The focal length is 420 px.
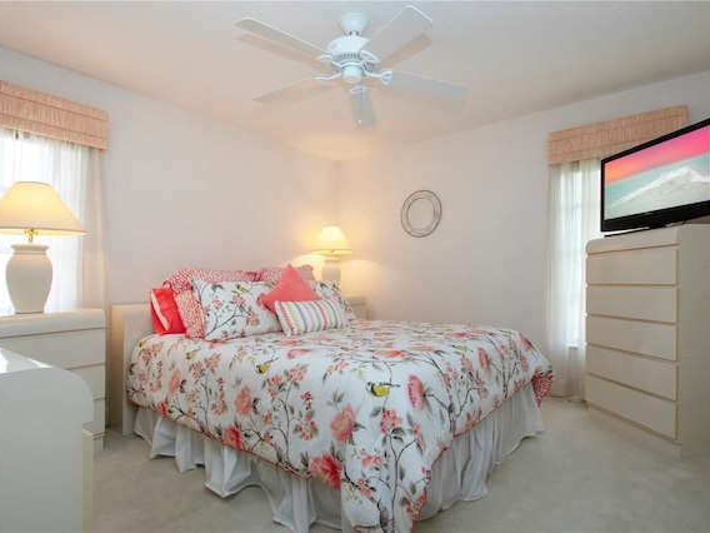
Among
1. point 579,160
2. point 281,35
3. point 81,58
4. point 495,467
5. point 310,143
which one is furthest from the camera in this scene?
point 310,143

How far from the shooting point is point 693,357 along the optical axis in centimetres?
235

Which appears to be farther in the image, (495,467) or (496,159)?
(496,159)

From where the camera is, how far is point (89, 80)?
9.43ft

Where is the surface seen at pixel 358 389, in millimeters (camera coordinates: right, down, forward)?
(11, 446, 1509)

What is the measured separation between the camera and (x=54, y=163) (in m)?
2.71

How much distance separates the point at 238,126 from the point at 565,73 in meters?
2.69

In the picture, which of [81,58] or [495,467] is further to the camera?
[81,58]

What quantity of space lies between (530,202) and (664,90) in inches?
46.3

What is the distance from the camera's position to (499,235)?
381 centimetres

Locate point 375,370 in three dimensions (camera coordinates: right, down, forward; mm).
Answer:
(78, 394, 1570)

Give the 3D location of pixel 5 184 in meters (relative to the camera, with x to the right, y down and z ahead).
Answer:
(-2.14, -0.50, 2.53)

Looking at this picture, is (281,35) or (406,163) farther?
(406,163)

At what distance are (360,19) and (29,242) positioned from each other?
7.40 ft

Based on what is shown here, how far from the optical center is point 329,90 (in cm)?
307

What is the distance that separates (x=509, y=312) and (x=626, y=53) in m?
2.10

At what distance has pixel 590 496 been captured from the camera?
190 cm

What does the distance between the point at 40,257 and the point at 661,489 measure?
3.44 m

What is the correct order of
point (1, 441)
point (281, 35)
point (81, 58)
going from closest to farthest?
point (1, 441) < point (281, 35) < point (81, 58)

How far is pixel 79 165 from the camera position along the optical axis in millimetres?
2826

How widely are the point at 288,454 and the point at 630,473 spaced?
176 centimetres

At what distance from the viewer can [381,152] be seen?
4580mm

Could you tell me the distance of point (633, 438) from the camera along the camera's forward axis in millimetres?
2593
